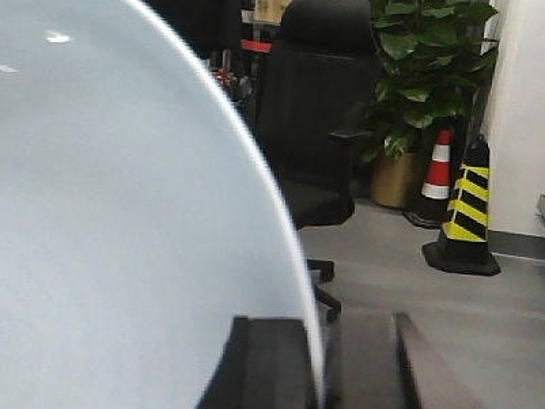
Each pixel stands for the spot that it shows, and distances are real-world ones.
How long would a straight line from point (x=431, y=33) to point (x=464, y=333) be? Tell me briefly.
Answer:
Straight-line distance, point (x=431, y=33) to point (x=464, y=333): 1.49 metres.
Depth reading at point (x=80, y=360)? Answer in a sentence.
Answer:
The camera is separated from point (x=80, y=360) by 0.15 metres.
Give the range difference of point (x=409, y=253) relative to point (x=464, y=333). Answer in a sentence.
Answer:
Along the optical axis, point (x=409, y=253) is offset behind point (x=464, y=333) by 0.67 metres.
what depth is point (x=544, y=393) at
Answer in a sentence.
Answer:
Along the camera's viewing axis, point (x=544, y=393) is 2.02 metres out.
